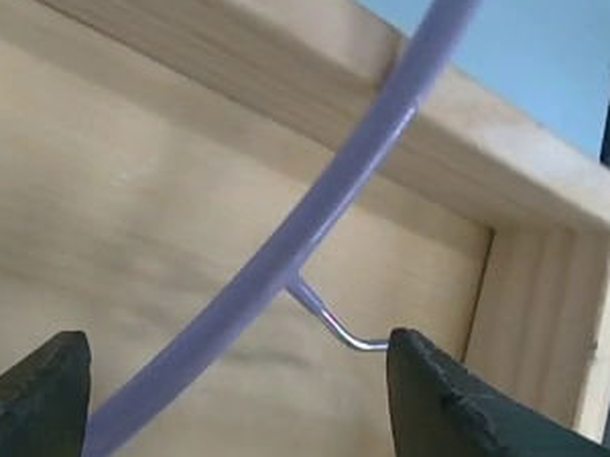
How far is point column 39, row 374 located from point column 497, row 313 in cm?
18.5
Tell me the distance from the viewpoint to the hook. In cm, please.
24.1
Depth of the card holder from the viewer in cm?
Not in the image
